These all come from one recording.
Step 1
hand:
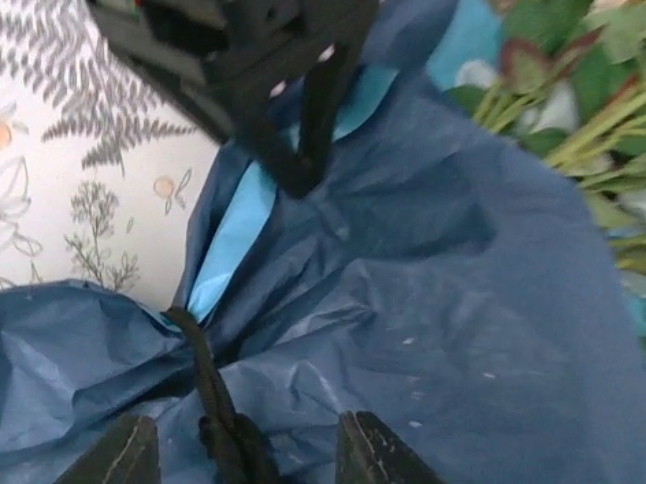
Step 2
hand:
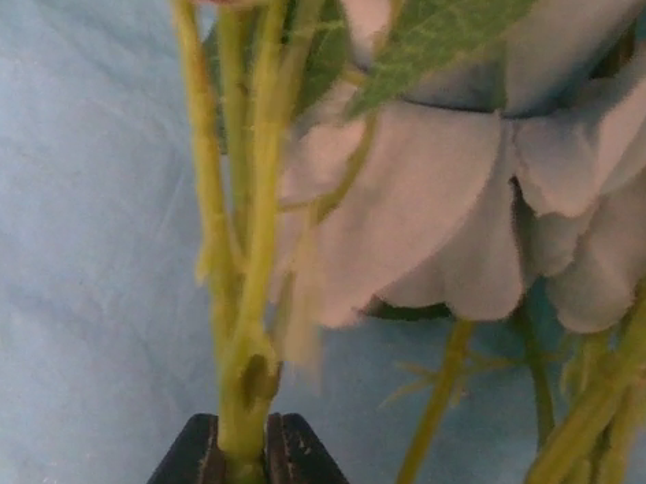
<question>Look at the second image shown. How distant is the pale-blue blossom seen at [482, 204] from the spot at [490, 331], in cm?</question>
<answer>I get 4.1 centimeters.</answer>
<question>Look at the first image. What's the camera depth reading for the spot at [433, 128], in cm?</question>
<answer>About 23.0 centimeters from the camera.</answer>
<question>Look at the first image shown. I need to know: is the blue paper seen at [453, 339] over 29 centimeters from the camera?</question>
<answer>no</answer>
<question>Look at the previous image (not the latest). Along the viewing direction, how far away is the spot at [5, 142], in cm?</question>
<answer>The depth is 21.1 centimeters.</answer>
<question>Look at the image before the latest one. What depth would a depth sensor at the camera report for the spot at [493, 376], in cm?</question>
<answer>Approximately 17.1 centimeters.</answer>
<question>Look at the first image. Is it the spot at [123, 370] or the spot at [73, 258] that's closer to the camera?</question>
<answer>Going with the spot at [123, 370].</answer>
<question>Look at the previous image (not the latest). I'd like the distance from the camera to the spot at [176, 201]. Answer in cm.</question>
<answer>The spot at [176, 201] sits about 22.9 centimeters away.</answer>
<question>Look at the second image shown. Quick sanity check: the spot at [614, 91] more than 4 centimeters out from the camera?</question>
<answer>yes</answer>
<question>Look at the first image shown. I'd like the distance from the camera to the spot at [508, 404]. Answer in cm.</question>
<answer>Approximately 16.9 centimeters.</answer>
